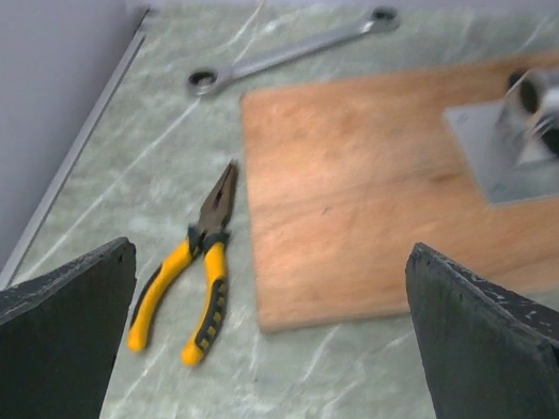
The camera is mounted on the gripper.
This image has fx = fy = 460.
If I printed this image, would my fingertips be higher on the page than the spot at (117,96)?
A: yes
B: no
B
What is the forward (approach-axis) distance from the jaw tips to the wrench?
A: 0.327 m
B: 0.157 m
A
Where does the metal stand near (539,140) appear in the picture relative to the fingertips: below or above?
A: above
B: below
A
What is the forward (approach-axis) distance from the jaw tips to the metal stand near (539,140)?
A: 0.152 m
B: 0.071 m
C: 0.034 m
A
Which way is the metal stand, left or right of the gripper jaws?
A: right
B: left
A
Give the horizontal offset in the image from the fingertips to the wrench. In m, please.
right by 0.004 m
